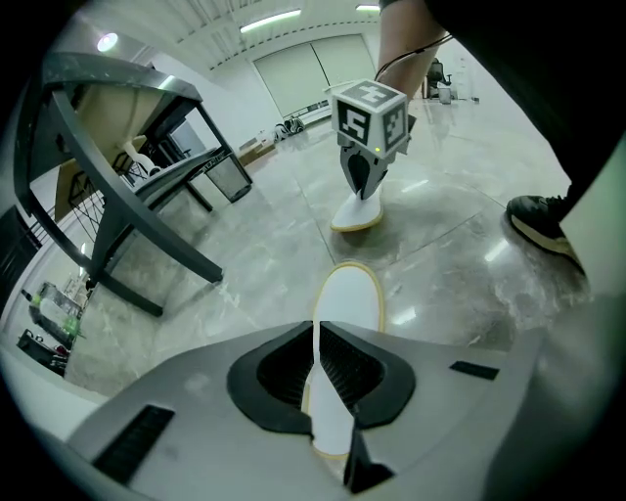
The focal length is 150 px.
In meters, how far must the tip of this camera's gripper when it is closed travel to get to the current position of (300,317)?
0.143

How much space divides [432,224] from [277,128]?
15.809ft

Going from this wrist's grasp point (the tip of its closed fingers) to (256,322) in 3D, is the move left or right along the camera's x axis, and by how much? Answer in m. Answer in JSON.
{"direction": "left", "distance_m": 0.123}

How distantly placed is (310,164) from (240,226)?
504 millimetres

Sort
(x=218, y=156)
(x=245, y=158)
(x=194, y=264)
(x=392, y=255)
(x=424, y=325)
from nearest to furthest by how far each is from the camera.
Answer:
(x=424, y=325) < (x=392, y=255) < (x=194, y=264) < (x=218, y=156) < (x=245, y=158)

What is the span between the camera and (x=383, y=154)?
0.155 metres

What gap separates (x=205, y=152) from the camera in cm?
67.0

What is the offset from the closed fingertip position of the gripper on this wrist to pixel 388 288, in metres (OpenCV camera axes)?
(0.104, 0.006, 0.099)

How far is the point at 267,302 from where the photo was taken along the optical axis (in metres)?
0.280

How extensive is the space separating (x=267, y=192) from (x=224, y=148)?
59.5 centimetres

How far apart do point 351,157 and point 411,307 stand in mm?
266

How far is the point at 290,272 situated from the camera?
30.7cm

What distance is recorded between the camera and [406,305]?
0.182 m

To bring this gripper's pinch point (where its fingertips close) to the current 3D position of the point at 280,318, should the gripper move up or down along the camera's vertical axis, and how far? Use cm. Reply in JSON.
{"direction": "down", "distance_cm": 7.1}

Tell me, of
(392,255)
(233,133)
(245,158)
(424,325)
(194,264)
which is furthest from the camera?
(233,133)

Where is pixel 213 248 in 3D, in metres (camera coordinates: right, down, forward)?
(-0.447, -0.007, 0.569)

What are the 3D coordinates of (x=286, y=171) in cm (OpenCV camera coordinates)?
(-18.8, -49.2, 85.6)

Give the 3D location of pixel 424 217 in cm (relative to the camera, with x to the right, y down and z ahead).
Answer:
(22.3, -6.6, 25.9)

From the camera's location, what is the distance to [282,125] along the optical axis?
131.58 inches

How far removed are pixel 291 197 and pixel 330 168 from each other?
0.223 meters

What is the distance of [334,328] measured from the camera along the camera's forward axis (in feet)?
0.311

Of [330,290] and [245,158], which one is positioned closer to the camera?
[330,290]

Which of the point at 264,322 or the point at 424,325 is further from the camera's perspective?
the point at 264,322

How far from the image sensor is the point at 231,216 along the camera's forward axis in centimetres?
72.6

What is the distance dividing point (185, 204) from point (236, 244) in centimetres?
84.7

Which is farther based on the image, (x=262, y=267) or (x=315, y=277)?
(x=262, y=267)

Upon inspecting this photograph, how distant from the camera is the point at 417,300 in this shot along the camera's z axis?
0.180 metres
